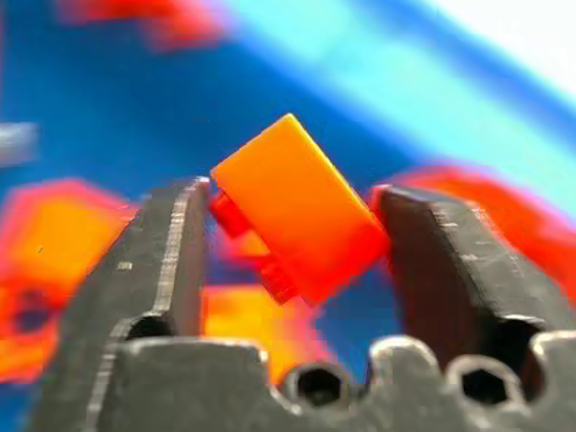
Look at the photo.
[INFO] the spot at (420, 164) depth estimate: 0.205 meters
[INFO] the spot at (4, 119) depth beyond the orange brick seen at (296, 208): 0.078 meters
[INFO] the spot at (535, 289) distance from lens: 0.067 meters
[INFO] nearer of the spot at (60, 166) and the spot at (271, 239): The spot at (271, 239)
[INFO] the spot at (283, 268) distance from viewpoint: 0.101 meters
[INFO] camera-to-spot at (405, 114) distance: 0.194 meters
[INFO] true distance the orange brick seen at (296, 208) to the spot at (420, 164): 0.116 meters
